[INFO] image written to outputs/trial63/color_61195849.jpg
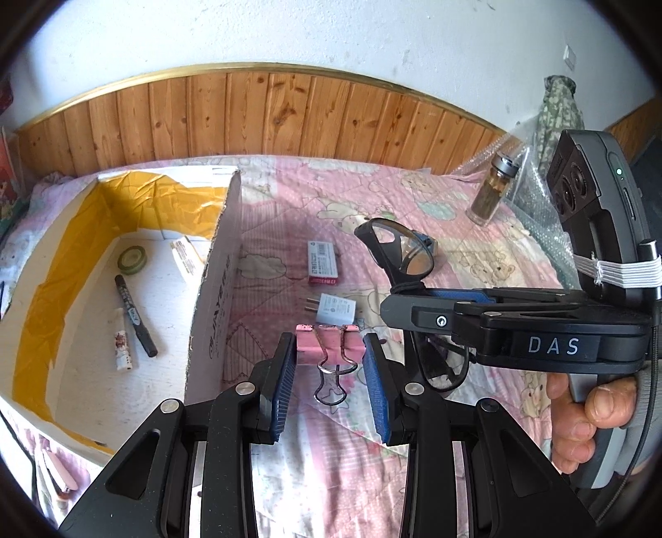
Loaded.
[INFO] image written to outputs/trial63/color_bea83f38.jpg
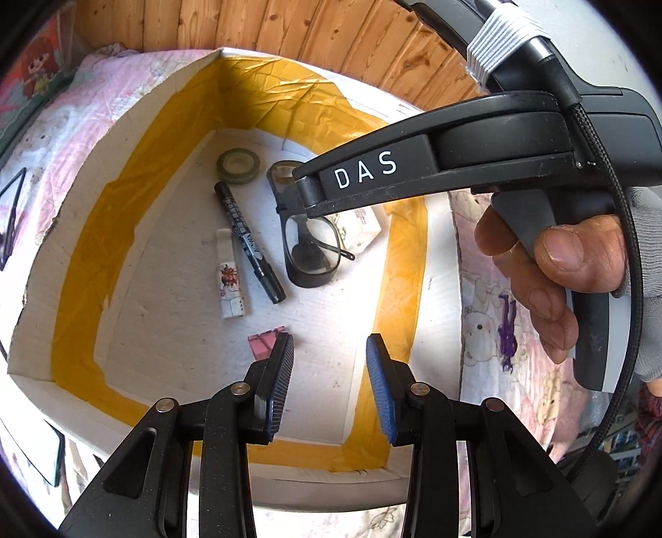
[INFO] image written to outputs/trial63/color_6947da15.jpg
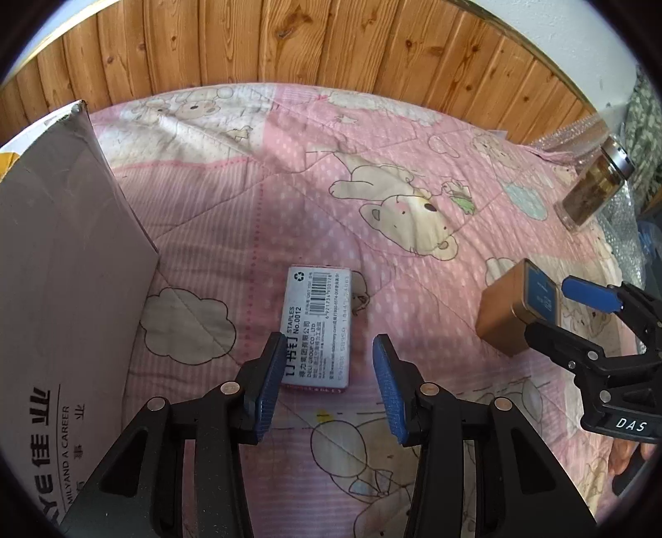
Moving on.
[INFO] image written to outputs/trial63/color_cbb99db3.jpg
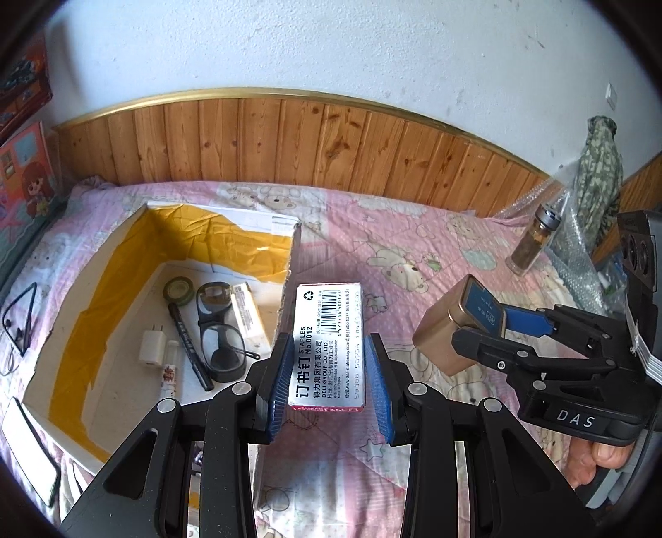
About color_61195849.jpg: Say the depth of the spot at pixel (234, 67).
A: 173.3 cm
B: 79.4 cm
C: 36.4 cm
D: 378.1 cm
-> C
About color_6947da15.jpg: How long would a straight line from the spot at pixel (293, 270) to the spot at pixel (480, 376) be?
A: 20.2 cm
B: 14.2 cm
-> B
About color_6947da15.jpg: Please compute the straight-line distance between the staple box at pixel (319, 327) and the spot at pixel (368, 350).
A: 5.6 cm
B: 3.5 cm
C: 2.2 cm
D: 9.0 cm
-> B
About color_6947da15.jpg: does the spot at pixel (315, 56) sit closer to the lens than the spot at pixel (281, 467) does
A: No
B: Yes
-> A
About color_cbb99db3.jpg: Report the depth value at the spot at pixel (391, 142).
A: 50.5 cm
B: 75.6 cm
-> A
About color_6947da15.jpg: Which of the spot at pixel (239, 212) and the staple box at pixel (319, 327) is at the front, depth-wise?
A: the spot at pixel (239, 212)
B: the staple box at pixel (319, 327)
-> B
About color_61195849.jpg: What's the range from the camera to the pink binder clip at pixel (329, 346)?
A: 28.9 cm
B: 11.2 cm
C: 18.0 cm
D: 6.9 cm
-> B
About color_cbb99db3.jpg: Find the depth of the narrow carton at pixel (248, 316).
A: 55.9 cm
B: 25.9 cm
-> B
